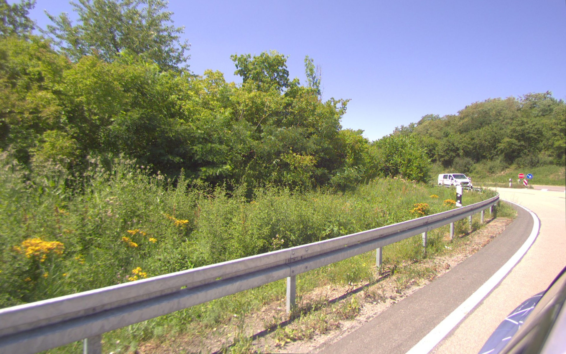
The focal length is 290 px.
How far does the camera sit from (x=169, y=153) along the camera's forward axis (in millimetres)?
10351

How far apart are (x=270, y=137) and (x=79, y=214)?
8.03 meters

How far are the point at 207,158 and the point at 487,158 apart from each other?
7613 centimetres

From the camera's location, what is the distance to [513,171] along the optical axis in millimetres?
57508

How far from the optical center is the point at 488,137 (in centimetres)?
6645

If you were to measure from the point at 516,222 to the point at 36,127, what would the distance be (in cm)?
1560

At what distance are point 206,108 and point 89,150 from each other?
5.57 metres

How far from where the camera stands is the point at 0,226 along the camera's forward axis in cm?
354

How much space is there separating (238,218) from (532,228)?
8528 mm

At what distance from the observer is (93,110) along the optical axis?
25.6ft

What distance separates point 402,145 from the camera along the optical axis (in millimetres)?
28791

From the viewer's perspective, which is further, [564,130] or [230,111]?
[564,130]

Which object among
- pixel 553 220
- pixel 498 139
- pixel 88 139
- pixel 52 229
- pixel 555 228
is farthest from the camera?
pixel 498 139

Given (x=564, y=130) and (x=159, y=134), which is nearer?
(x=159, y=134)

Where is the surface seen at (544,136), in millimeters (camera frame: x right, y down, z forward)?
(51100, -6962, 56341)

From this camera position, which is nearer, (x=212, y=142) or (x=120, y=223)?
(x=120, y=223)

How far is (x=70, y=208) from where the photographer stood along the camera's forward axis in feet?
14.2

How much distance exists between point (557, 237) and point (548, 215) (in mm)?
5454

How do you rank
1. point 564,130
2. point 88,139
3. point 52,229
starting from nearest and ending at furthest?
point 52,229
point 88,139
point 564,130

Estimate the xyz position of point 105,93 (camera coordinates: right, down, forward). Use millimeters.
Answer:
(-4832, -2141, 8115)

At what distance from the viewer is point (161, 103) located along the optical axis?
10.6m

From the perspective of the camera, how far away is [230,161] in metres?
12.2

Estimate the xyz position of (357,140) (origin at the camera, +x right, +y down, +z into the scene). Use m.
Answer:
(5.79, -2.33, 21.65)
